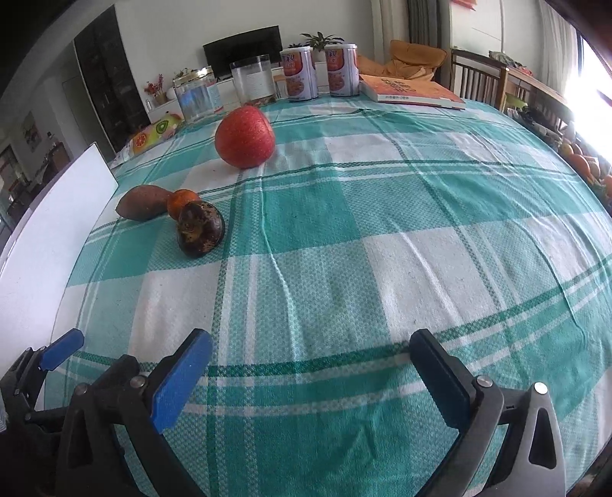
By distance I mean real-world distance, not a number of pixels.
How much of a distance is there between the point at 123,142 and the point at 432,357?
3.711m

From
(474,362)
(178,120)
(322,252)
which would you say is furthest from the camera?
(178,120)

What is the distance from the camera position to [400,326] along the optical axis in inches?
4.66

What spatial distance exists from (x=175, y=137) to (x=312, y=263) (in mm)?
453

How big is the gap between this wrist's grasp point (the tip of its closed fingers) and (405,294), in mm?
58

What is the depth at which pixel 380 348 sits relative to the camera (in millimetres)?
113

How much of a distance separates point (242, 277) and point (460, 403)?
0.139 m

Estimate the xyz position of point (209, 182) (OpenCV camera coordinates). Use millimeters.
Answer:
(-112, -89, 234)

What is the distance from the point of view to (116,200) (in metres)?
0.268

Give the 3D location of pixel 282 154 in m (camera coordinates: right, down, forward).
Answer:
(-0.031, -0.123, 0.246)

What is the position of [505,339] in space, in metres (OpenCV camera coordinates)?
(0.119, 0.047, 0.100)

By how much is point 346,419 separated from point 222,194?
212 mm

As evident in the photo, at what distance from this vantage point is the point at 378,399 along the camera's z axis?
0.319ft

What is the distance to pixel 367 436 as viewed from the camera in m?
0.086

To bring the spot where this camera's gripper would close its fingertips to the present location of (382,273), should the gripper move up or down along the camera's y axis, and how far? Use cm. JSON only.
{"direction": "up", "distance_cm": 3.0}

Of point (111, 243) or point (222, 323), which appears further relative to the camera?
point (111, 243)

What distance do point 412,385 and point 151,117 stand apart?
3.352 metres

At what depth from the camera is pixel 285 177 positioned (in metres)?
0.213

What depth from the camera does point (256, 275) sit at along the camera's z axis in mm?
150

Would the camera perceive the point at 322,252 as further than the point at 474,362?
Yes

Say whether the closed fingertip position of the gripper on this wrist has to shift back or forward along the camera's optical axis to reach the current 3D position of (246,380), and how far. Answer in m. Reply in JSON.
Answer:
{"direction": "back", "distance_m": 0.020}

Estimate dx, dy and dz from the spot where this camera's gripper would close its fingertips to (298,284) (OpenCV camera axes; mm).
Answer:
(-8, -24, 14)

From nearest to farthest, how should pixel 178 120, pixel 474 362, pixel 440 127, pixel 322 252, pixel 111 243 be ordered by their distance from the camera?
pixel 474 362
pixel 322 252
pixel 111 243
pixel 440 127
pixel 178 120

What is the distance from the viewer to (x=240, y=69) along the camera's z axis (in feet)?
1.118

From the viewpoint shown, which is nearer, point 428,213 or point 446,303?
point 446,303

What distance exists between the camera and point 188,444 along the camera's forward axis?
0.086 metres
